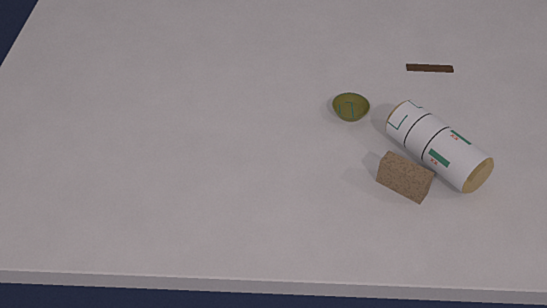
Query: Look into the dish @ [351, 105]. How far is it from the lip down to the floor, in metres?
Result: 0.011
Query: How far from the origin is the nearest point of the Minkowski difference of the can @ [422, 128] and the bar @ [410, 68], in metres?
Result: 0.114
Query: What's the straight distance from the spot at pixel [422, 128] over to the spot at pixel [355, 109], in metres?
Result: 0.119
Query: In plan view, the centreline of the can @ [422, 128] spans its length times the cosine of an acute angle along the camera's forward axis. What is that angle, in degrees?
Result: 38
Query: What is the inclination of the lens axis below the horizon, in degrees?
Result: 47
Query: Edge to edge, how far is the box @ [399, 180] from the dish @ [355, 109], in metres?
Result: 0.086
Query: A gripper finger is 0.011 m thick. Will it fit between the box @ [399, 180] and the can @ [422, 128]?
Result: yes
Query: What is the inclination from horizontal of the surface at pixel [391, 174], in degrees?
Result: 90
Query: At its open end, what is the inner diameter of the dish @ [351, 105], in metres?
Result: 0.049
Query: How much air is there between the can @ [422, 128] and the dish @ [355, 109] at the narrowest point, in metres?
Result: 0.036
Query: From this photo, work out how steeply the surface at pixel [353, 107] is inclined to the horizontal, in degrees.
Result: 1
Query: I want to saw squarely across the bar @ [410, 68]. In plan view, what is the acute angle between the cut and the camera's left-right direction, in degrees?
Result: 88
